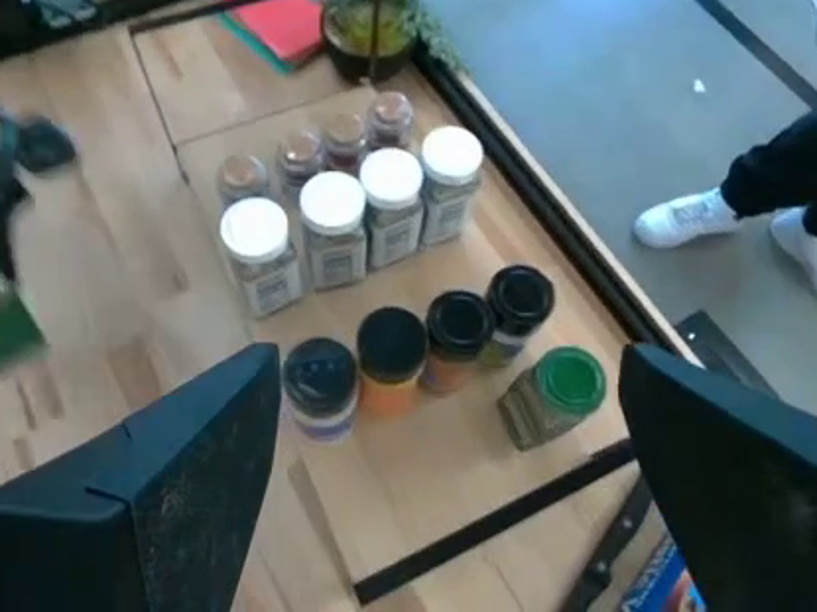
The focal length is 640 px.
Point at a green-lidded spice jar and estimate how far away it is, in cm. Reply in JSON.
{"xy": [554, 394], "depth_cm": 39.1}
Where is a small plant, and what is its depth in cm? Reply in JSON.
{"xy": [371, 0], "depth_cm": 63.2}
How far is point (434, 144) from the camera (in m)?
0.467
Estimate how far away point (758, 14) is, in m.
2.004
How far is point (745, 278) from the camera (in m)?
1.547
